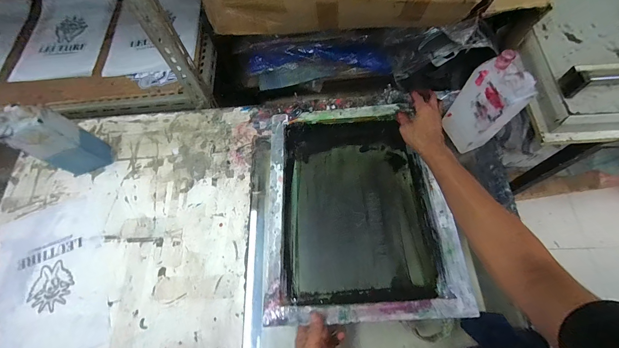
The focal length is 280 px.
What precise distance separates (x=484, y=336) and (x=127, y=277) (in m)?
0.71

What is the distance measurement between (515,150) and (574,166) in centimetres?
26.8

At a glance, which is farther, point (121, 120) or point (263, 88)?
point (263, 88)

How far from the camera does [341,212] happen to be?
1.920ft

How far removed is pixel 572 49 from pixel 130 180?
1.16 meters

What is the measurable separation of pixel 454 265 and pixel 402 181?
0.19m

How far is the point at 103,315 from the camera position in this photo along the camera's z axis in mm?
571

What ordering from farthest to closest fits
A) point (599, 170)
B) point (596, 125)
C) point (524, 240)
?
point (599, 170) → point (596, 125) → point (524, 240)

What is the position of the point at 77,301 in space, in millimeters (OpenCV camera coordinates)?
(-491, 269, 585)

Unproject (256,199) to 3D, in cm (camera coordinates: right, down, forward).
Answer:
(-12.3, 6.0, 64.3)

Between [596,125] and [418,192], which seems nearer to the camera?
[418,192]

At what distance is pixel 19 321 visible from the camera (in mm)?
574

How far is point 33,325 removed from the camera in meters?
0.57

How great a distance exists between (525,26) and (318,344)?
86.0cm

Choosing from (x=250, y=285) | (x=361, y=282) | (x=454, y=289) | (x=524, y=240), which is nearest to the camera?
(x=524, y=240)

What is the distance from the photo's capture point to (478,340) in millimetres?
490

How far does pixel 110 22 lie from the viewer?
2.707 ft

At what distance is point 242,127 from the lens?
71.3 cm

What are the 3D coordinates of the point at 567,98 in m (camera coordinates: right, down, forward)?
(0.621, -0.182, 0.669)

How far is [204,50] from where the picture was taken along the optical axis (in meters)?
0.78

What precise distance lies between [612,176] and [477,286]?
118.0cm

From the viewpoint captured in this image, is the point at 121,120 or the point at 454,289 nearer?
the point at 454,289

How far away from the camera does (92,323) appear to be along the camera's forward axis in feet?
1.85
